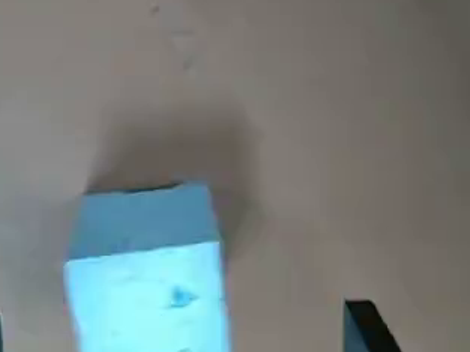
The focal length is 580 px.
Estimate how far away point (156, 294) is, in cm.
23.5
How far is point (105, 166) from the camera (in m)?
0.275
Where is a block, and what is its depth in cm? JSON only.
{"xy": [147, 279], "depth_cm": 23.4}
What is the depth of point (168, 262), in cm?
23.2
